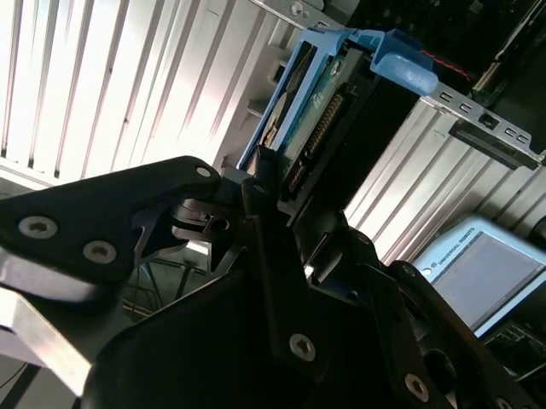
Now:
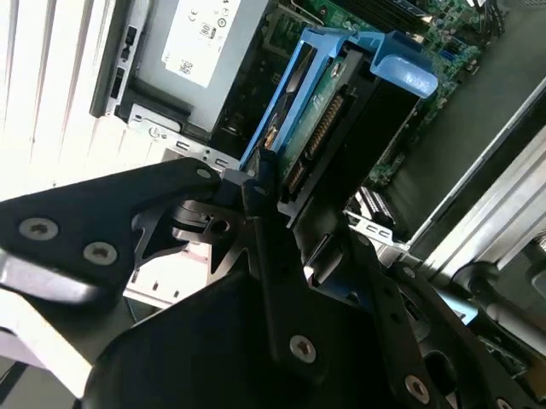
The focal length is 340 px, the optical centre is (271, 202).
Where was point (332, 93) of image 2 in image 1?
moved
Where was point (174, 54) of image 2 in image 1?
out of view
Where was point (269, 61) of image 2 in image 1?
out of view
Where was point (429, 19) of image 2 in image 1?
out of view
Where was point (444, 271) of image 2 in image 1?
[525, 220]
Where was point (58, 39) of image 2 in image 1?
out of view
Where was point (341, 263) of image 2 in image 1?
on the gripper
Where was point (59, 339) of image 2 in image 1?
on the gripper
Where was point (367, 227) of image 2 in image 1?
[506, 130]
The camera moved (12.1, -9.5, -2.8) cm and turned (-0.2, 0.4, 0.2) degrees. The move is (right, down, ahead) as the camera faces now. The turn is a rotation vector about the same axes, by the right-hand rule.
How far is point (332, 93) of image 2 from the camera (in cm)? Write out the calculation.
Same point in image 1: it moved, so can't triangulate
Depth by eye: about 12.0 cm
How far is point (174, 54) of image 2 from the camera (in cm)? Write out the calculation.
Same point in image 1: out of view, so can't triangulate
Depth by eye: about 28.0 cm
